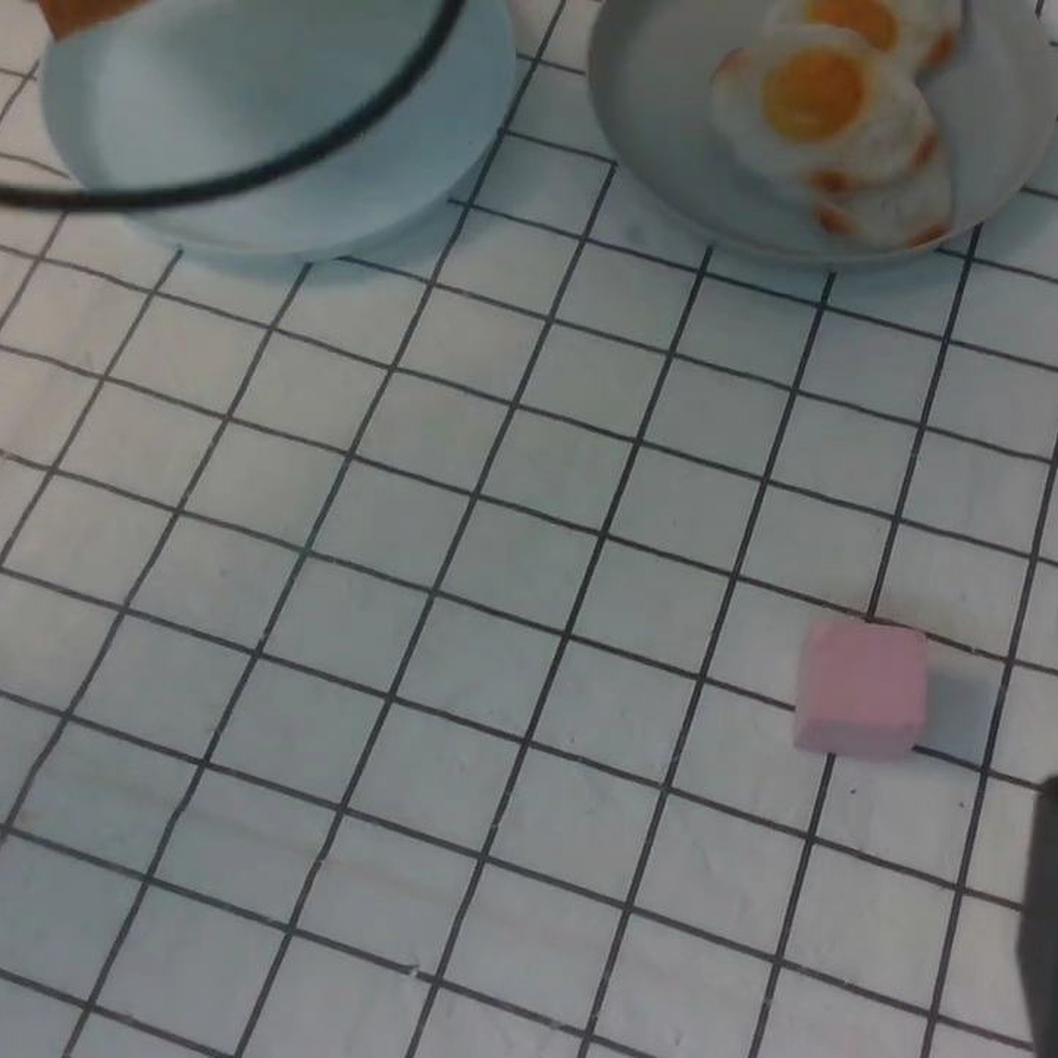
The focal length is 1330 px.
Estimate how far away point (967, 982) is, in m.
0.407
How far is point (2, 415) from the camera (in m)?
0.487
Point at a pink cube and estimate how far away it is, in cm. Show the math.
Position in the image: (866, 659)
Edges: (854, 755), (870, 624)
Size in pixels = sqrt((870 - 854)**2 + (755 - 624)**2) = 132 px
Real size ~ 4.2 cm
Depth = focal length * real size / size in pixels = 1330 * 4.2 / 132 = 42.3 cm
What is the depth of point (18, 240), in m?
0.519
